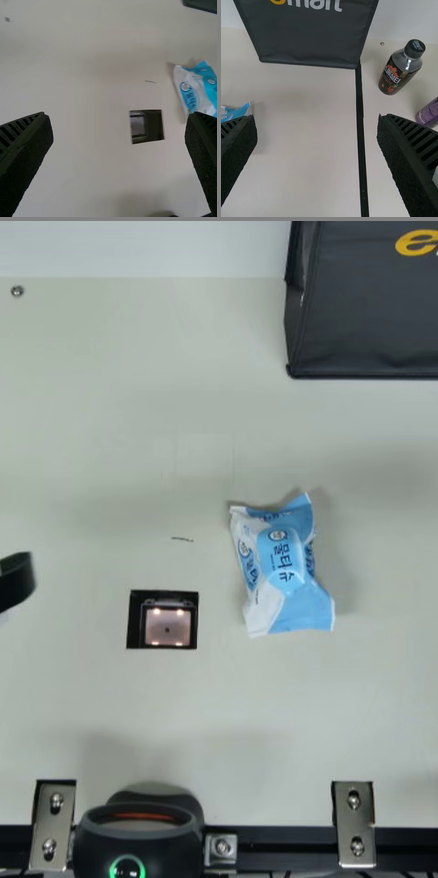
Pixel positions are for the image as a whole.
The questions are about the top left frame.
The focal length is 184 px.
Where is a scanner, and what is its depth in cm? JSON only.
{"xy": [147, 126], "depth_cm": 35.2}
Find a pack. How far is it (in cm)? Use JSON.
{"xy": [201, 91], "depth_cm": 35.2}
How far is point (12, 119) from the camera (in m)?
0.26
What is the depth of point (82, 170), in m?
0.29
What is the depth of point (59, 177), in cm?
27.6
